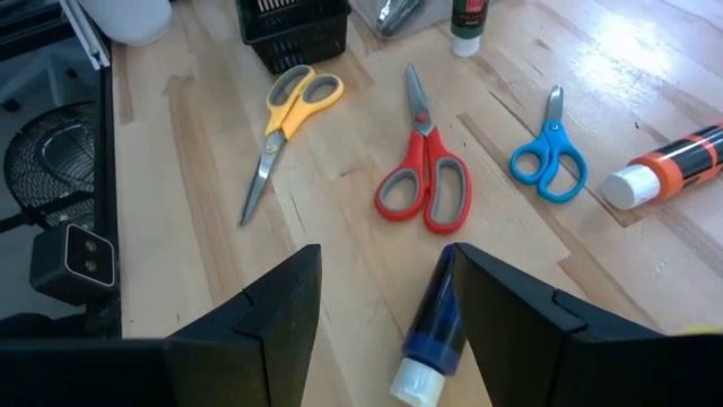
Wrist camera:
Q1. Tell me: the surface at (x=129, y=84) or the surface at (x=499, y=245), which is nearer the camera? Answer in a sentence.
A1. Of the two, the surface at (x=129, y=84) and the surface at (x=499, y=245), the one nearest the camera is the surface at (x=499, y=245).

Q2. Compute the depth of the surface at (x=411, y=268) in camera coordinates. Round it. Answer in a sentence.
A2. From the viewpoint of this photo, the surface at (x=411, y=268) is 0.27m away.

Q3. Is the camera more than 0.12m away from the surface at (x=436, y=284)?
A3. yes

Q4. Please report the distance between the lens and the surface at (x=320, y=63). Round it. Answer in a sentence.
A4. The camera sees the surface at (x=320, y=63) at a depth of 0.41m.

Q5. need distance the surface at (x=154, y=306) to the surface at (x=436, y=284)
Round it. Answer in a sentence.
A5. The vector from the surface at (x=154, y=306) to the surface at (x=436, y=284) has a length of 0.21m.

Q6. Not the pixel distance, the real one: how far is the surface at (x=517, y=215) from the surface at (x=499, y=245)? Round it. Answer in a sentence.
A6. Taking depth into account, the surface at (x=517, y=215) and the surface at (x=499, y=245) are 0.03m apart.

